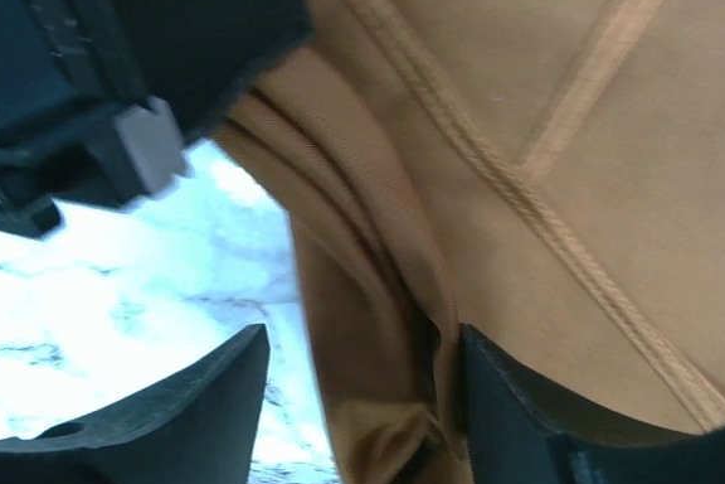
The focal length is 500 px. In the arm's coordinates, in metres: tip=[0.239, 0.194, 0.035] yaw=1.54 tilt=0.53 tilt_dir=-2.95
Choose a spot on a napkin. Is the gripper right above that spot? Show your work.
Napkin: pixel (578, 131)
Going straight down, the gripper lands at: (364, 322)
Error right in the picture ≈ 0.061 m
Error up in the picture ≈ 0.059 m
Picture right, in the arm's axes = (cos(yaw), sin(yaw)) = (cos(1.54), sin(1.54)) = (0.031, 1.000)
Picture up, in the arm's axes = (-sin(yaw), cos(yaw)) = (-1.000, 0.031)
Move = error right · picture right + error up · picture up = 0.061 · (0.031, 1.000) + 0.059 · (-1.000, 0.031) = (-0.057, 0.063) m
Goal = tip + move = (0.239, 0.194) + (-0.057, 0.063) = (0.182, 0.257) m
Length of the move = √((-0.057)² + 0.063²) = 0.085 m
Lined up (within 0.02 m)? 0.085 ≥ 0.02, so no
